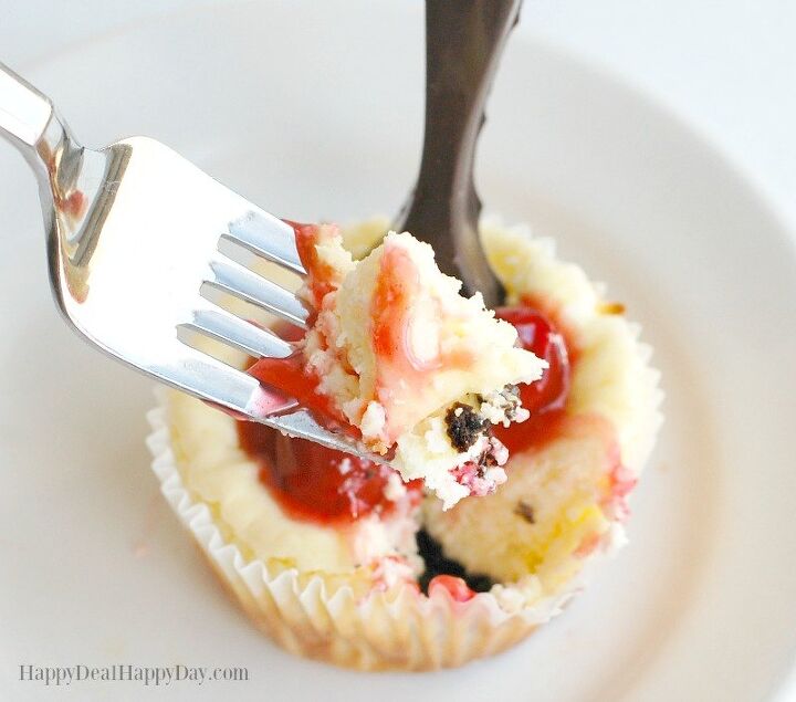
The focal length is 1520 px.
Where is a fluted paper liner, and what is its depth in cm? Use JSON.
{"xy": [395, 609], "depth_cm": 19.9}
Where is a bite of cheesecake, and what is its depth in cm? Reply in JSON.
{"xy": [412, 359], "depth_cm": 17.1}
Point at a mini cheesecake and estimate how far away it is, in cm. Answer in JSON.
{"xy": [397, 532], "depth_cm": 21.0}
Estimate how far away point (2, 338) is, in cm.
23.5
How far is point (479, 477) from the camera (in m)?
0.177
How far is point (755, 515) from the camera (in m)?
0.217
